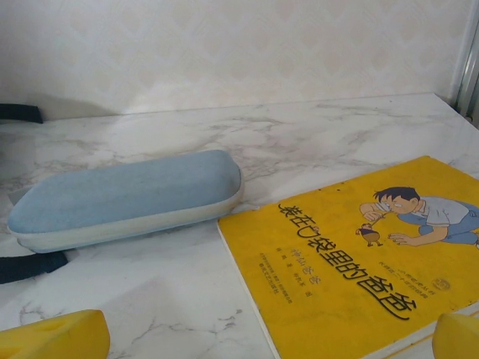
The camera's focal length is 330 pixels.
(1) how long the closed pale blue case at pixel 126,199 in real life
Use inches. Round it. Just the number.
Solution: 7
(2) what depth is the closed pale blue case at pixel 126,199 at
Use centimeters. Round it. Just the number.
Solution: 24
